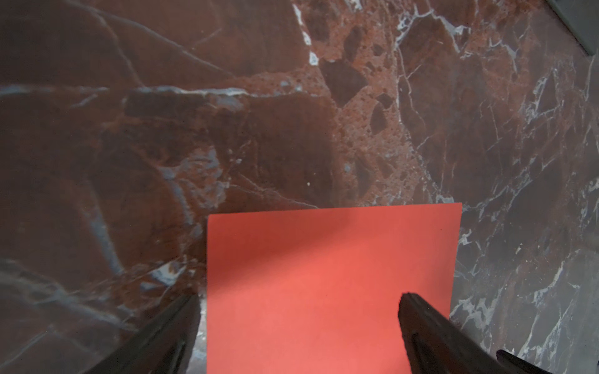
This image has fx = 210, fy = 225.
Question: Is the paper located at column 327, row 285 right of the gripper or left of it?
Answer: right

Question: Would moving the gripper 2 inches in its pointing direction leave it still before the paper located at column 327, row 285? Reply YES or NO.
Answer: NO

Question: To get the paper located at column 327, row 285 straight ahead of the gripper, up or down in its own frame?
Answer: down

